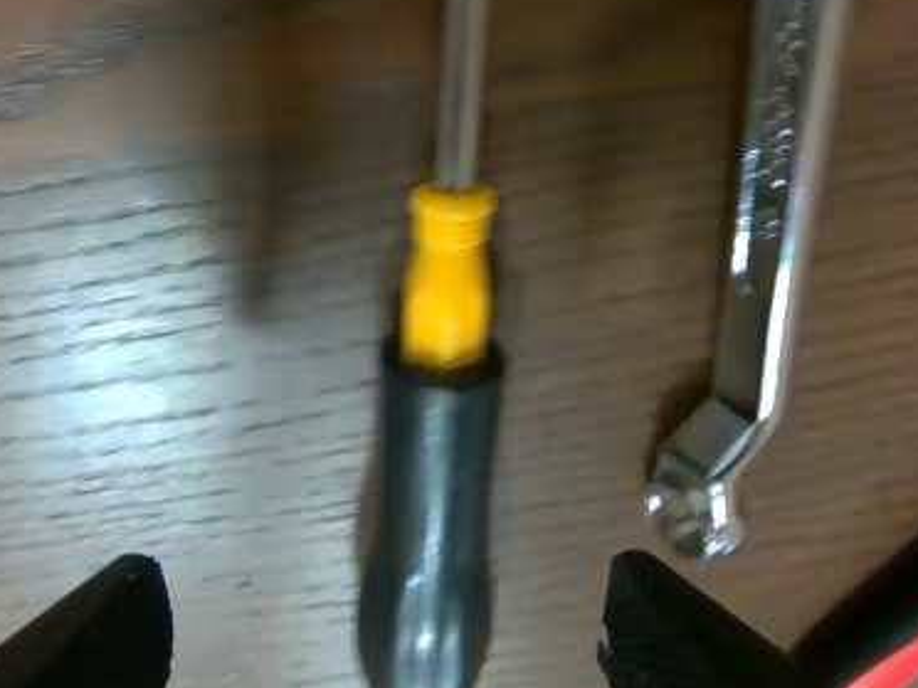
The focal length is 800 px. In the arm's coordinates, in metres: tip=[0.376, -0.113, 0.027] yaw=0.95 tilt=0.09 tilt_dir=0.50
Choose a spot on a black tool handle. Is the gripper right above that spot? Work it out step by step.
Black tool handle: at (425, 573)
Spot straight below the gripper: (353, 431)
Offset right in the image ≈ 0.010 m
Offset up in the image ≈ -0.015 m
Image right, in the arm's axes = (cos(yaw), sin(yaw)) = (cos(0.95), sin(0.95)) = (0.582, 0.813)
Image up, in the arm's axes = (-sin(yaw), cos(yaw)) = (-0.813, 0.582)
Move = offset right × image right + offset up × image up = 0.010 × (0.582, 0.813) + (-0.015) × (-0.813, 0.582) = (0.018, -0.001) m
Goal = tip + move = (0.376, -0.113) + (0.018, -0.001) = (0.394, -0.114) m
Length of the move = √(0.018² + (-0.001)²) = 0.018 m
Lined up (within 0.02 m)? 0.018 < 0.02, so yes
